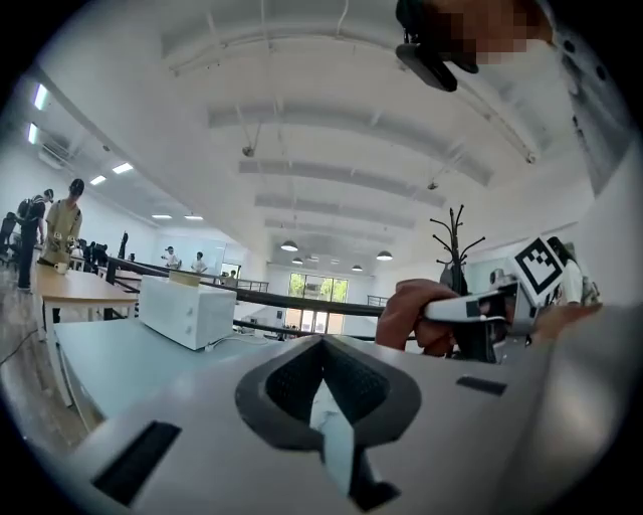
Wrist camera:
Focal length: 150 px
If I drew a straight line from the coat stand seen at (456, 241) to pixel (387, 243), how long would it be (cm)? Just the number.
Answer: 524.6
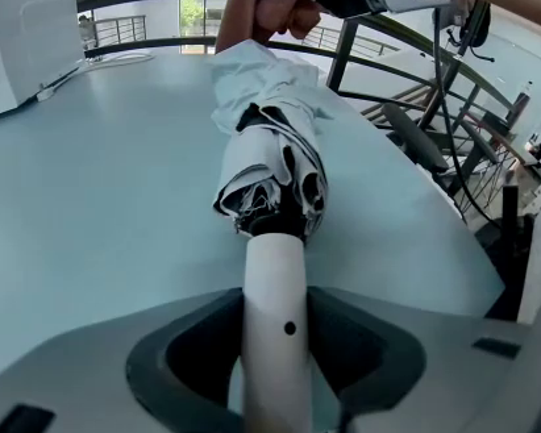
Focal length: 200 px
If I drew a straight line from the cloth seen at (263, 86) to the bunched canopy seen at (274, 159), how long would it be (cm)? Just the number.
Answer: 9.3
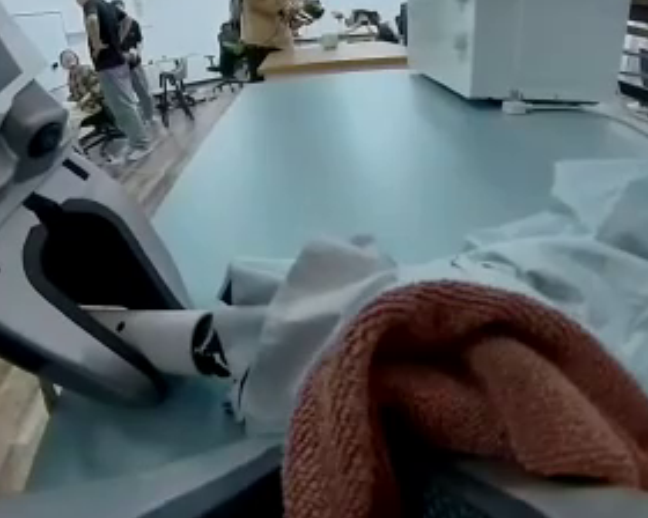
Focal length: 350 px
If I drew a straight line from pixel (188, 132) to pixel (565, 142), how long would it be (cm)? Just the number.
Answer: 389.6
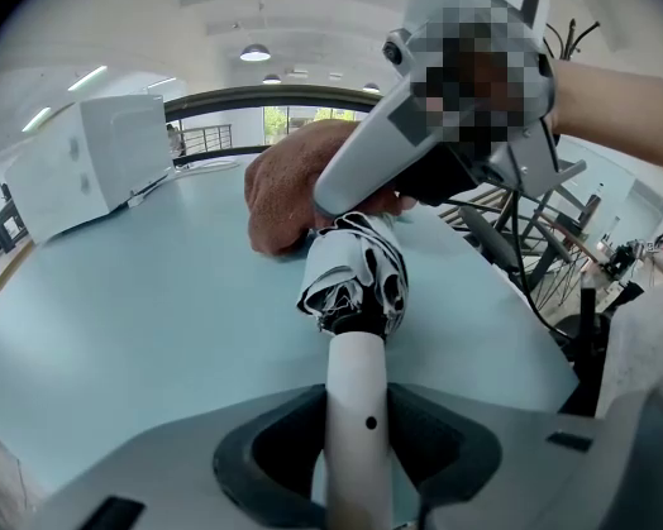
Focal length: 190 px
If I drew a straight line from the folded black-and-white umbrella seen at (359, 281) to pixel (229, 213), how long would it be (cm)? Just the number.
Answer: 27.5
